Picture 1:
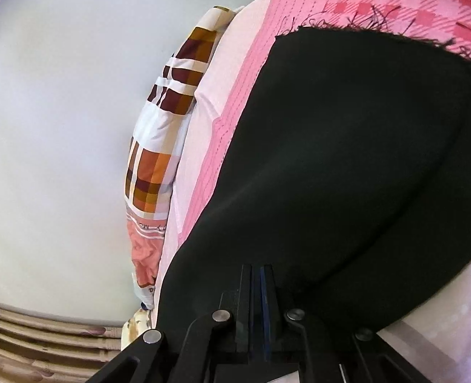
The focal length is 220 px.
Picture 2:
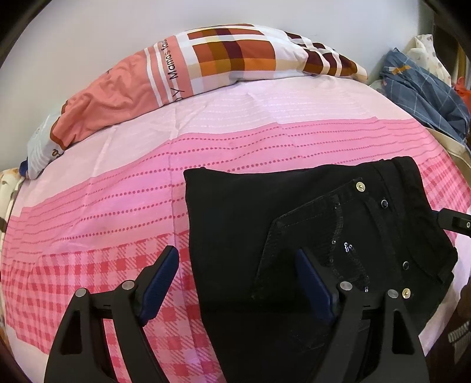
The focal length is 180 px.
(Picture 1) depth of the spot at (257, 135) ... 7.2 inches
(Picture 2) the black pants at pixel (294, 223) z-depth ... 5.0 inches
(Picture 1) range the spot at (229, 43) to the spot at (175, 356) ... 17.1 inches
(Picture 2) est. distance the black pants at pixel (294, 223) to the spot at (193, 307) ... 4.1 inches
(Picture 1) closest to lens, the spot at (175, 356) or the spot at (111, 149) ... the spot at (175, 356)
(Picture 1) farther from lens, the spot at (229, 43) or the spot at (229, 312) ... the spot at (229, 43)
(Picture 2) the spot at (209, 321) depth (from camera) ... 4.2 inches
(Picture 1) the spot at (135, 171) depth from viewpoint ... 21.5 inches
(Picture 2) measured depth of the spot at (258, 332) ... 3.9 inches
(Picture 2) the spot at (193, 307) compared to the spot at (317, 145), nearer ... the spot at (193, 307)
